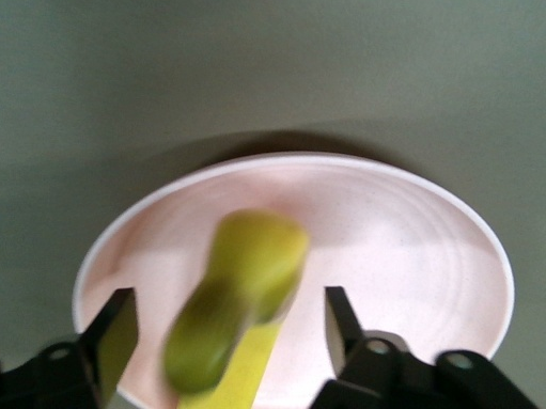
Q: State the lateral offset of the pink plate at (416, 261) with respect to the gripper tips.
A) right by 3.1 inches
B) left by 3.1 inches
A: A)
Q: How far must the end effector travel sideways and vertically to aim directly at the banana at (239, 292)? Answer in inches.
A: right by 0.2 inches, up by 0.5 inches
Q: How far must I push the gripper forward so the fingertips line up with the pink plate at (416, 261)? Answer in inches.
A: 0.6 inches
Q: Find the depth of the banana at (239, 292).
A) 5.7 inches
B) 3.3 inches
A: A)
